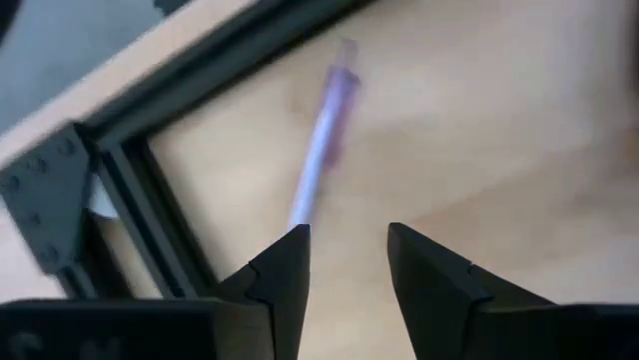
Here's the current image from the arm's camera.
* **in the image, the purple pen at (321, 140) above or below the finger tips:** above
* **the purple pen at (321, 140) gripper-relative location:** left by 1.0 cm / up by 2.2 cm / forward by 5.2 cm
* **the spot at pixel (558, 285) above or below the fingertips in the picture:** below
